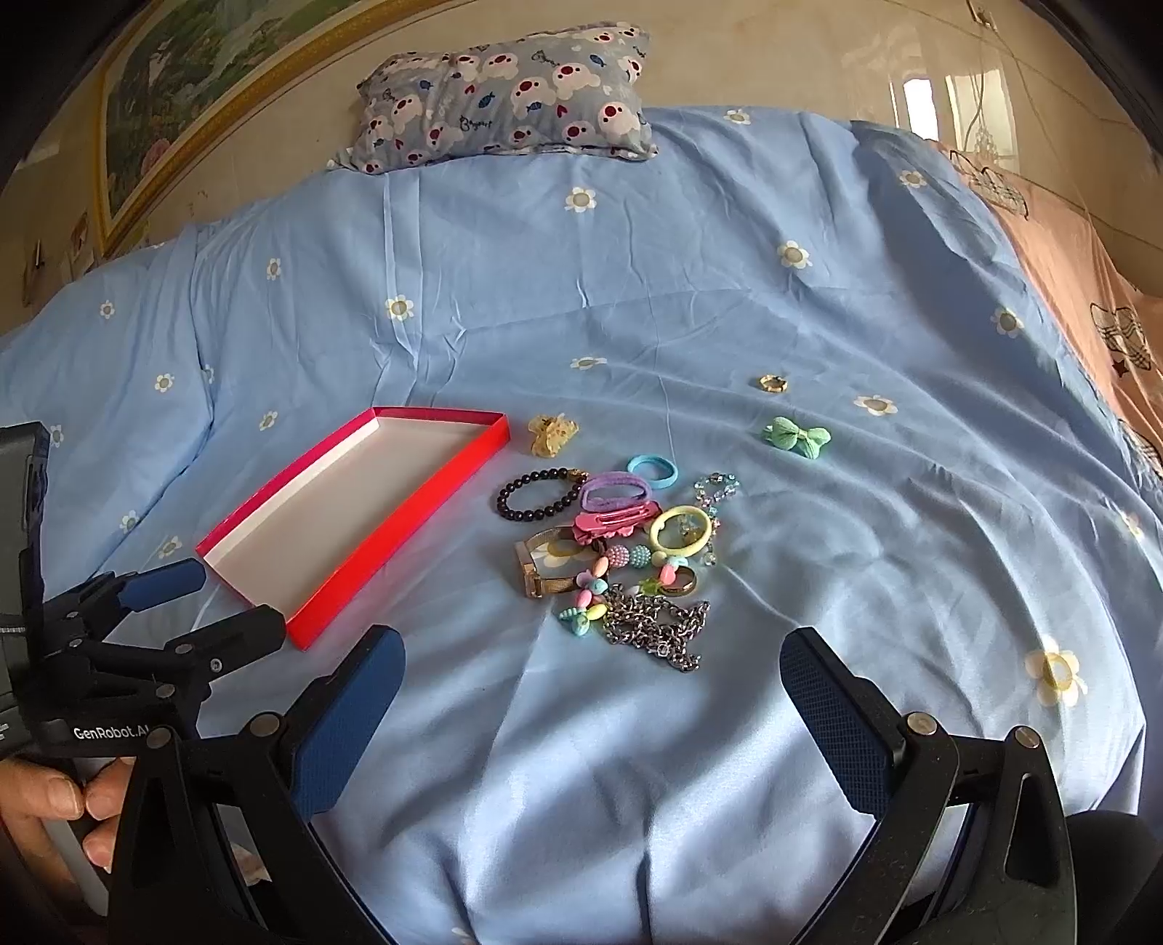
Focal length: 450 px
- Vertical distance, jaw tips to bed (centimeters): 8.1
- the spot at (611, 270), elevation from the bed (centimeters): 9.3
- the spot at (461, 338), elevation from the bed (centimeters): 3.5
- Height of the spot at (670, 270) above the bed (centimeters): 8.7
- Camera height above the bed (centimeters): 18.7
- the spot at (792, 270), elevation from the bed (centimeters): 8.9
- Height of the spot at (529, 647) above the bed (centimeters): 0.0
